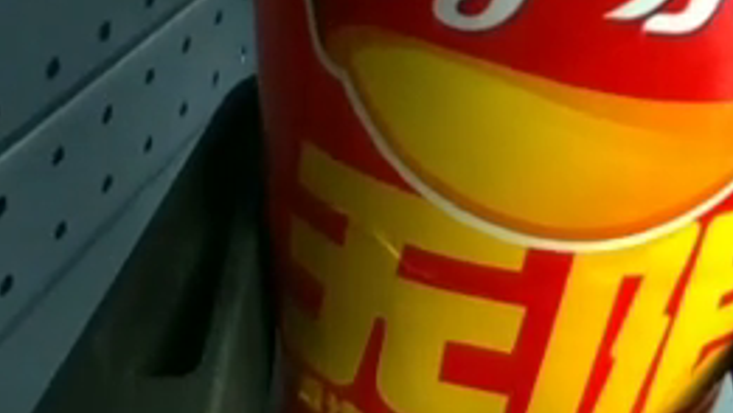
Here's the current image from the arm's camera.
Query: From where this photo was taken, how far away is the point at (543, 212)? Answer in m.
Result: 0.072
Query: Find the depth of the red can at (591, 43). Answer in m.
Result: 0.064
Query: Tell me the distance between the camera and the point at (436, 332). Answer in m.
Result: 0.080
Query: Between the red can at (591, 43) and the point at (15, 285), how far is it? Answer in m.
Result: 0.223
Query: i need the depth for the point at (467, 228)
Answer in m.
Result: 0.074
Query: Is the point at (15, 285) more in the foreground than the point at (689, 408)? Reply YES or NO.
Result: NO
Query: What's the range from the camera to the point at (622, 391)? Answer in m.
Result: 0.083
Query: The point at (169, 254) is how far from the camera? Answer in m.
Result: 0.091
